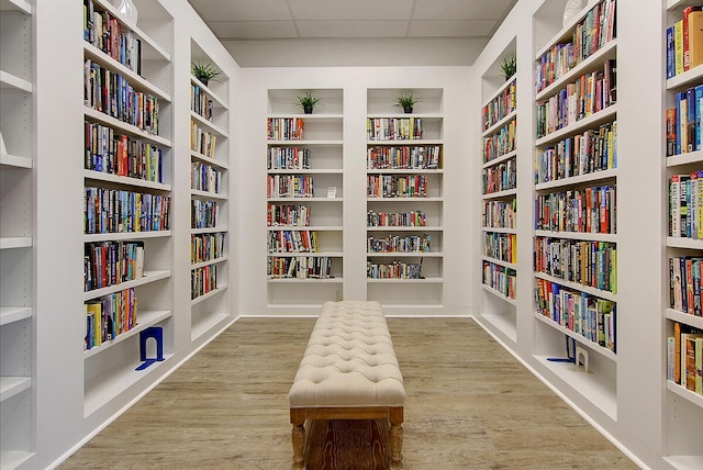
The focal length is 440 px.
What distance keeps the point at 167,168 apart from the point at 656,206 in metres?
3.08

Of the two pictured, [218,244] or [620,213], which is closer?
[620,213]

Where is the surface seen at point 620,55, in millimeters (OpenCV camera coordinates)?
(1355, -906, 2195)

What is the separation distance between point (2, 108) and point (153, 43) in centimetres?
141

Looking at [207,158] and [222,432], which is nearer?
[222,432]

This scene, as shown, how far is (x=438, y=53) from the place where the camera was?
5.34 m

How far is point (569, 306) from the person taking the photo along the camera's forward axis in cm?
279

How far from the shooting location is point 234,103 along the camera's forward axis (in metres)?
4.80

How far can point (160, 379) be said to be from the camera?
3018 mm

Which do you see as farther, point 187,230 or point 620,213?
point 187,230

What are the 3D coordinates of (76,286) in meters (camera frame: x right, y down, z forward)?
(-1.37, 0.25, 2.17)

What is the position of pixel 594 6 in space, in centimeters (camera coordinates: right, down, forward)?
(139, -131, 249)

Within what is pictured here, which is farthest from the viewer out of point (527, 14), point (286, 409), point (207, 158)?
point (207, 158)

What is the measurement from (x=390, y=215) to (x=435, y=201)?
618mm

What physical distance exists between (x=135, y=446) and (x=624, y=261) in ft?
8.47

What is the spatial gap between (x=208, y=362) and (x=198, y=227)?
3.97 ft

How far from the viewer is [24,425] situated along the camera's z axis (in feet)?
6.07

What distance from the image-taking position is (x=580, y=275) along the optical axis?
267 cm

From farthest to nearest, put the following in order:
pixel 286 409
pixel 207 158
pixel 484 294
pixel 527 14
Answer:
pixel 484 294 → pixel 207 158 → pixel 527 14 → pixel 286 409

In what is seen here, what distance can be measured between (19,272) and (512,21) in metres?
3.89

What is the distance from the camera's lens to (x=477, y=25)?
5.02m

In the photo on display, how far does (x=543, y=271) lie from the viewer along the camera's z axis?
124 inches

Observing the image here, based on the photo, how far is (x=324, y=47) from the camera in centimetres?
534
